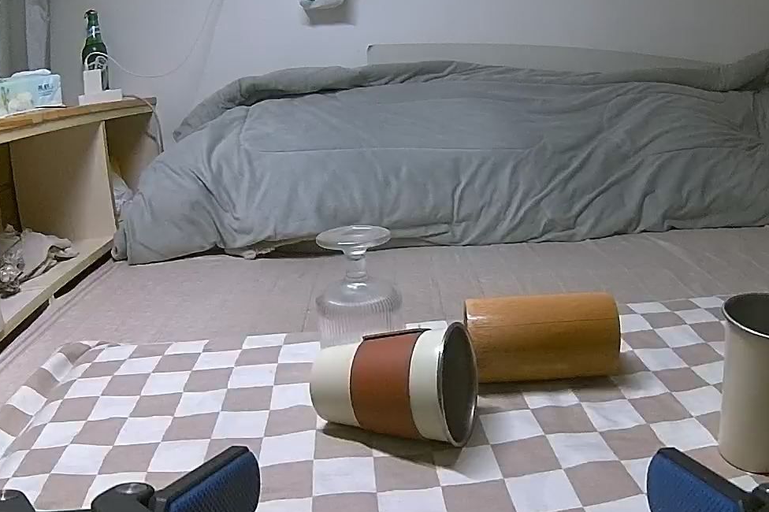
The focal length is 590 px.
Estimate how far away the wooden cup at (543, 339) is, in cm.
46.9
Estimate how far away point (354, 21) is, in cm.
133.3
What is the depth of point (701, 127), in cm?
130.0
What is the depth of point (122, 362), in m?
0.51
